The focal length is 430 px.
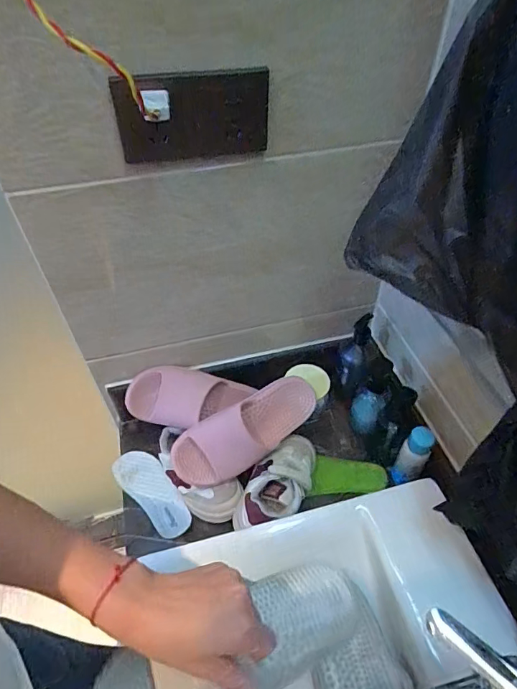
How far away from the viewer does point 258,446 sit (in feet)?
2.18

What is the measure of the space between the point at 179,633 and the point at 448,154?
0.46m

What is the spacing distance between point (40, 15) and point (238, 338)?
0.49 meters

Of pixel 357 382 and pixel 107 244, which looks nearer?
pixel 107 244

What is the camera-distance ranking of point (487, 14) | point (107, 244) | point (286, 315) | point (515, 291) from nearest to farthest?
point (487, 14)
point (515, 291)
point (107, 244)
point (286, 315)

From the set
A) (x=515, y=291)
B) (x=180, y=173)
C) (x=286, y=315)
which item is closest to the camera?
(x=515, y=291)

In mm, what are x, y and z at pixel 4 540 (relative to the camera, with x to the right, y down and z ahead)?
(-200, 154, 338)

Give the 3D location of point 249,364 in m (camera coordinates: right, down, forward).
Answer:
(-0.016, 0.035, 0.764)

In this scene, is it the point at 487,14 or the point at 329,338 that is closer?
the point at 487,14

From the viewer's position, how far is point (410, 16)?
401 millimetres

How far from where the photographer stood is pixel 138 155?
0.45 metres

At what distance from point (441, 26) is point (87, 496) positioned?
2.659 ft

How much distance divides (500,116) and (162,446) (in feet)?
2.04

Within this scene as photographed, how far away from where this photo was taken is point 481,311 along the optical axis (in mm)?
440

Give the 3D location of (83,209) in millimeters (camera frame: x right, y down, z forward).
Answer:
(-197, -152, 485)

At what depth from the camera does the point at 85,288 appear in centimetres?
57.8

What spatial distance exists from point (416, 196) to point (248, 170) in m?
0.19

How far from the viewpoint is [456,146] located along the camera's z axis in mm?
390

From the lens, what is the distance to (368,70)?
438 millimetres

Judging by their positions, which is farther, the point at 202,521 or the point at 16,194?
the point at 202,521

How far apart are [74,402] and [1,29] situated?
507mm

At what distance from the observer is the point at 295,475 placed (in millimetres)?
657

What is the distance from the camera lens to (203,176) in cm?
48.9
